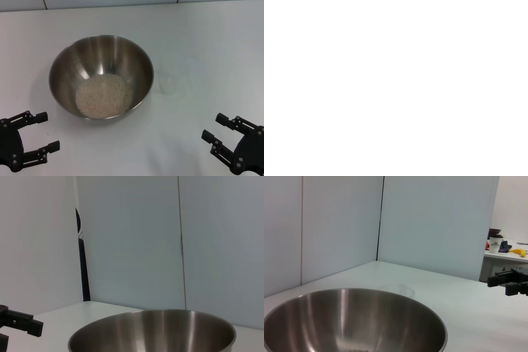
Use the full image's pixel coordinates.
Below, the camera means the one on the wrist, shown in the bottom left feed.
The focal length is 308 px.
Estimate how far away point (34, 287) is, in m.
0.921
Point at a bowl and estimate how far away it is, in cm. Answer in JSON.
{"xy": [153, 346], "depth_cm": 52.4}
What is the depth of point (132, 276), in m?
0.895
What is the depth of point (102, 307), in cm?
96.1
